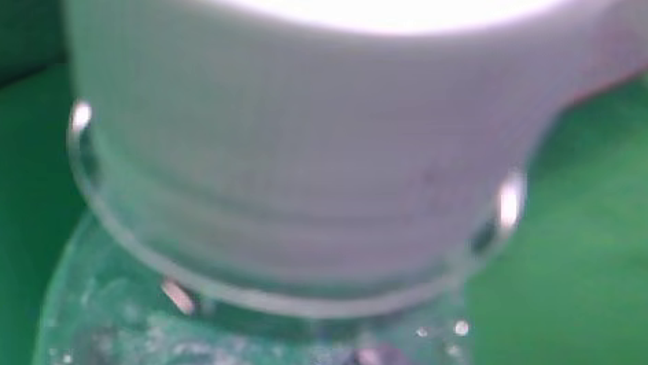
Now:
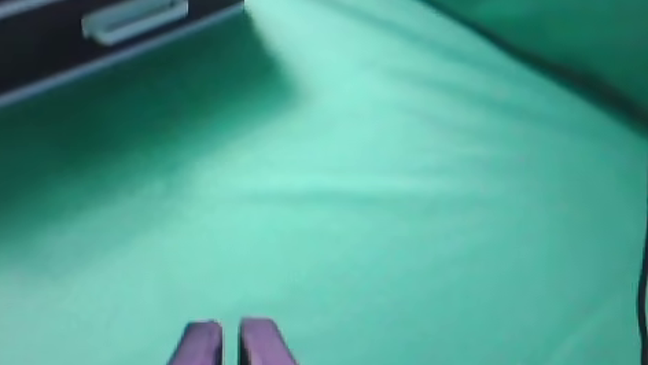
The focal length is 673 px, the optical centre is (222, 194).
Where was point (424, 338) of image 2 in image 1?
out of view
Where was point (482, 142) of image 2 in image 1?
out of view
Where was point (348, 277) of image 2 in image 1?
out of view
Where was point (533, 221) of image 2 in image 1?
out of view
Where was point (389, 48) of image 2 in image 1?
out of view
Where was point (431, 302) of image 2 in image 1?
out of view
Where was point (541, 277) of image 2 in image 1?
out of view
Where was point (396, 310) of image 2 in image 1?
out of view
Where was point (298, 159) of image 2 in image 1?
out of view
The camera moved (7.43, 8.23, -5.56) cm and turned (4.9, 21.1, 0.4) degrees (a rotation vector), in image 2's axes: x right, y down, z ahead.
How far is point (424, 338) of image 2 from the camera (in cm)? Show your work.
Match in image 1: out of view, so can't triangulate
Depth by eye ≈ 53.1 cm
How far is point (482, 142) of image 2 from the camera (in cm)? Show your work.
Match in image 1: out of view, so can't triangulate
Depth by eye ≈ 69.2 cm
